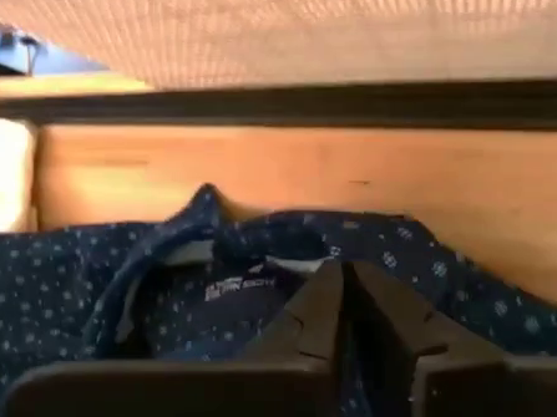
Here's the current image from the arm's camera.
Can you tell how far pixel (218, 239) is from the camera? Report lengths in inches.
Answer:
9.0
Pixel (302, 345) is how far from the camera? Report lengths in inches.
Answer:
2.5
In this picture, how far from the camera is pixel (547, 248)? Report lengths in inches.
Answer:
7.1
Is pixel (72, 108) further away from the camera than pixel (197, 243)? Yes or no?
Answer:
yes
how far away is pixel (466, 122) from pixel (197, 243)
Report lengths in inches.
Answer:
6.3
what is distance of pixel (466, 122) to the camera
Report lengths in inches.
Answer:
7.9
